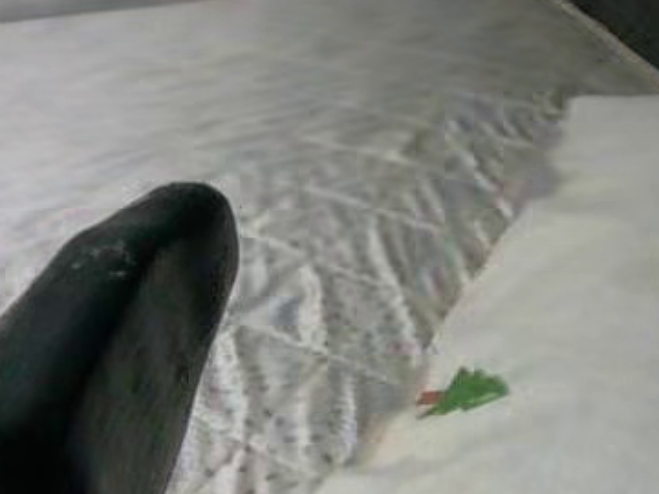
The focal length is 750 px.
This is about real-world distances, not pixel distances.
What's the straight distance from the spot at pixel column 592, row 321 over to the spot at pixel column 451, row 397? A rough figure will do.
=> 9 centimeters.
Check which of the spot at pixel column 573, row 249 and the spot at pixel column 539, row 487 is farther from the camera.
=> The spot at pixel column 573, row 249.
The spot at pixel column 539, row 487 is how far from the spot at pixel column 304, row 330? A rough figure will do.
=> 33 centimeters.
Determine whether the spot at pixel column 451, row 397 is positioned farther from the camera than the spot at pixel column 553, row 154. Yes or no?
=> No.
